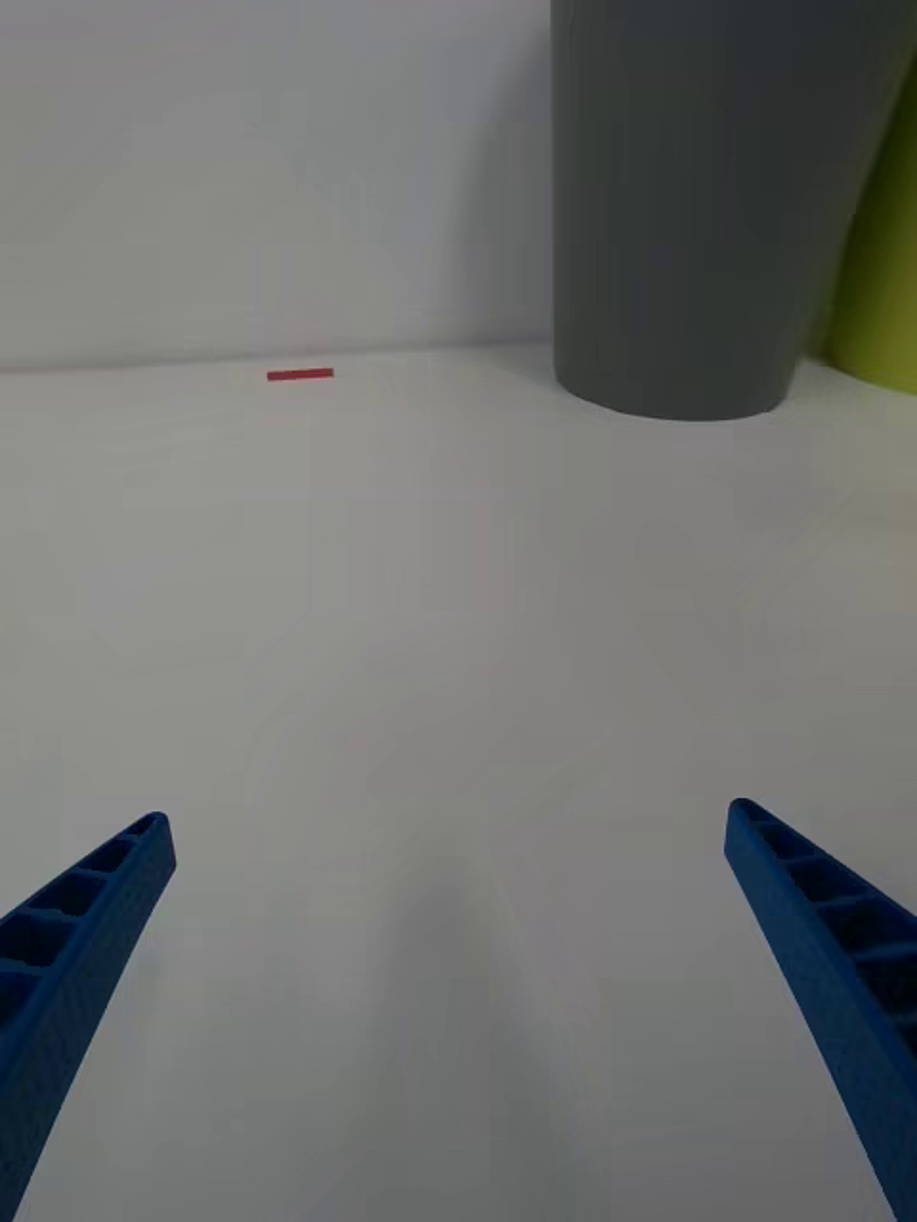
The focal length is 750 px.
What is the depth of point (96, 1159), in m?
0.148
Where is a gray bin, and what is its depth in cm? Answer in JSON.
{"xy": [715, 201], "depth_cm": 38.7}
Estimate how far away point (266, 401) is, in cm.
49.2
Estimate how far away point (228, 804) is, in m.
0.223
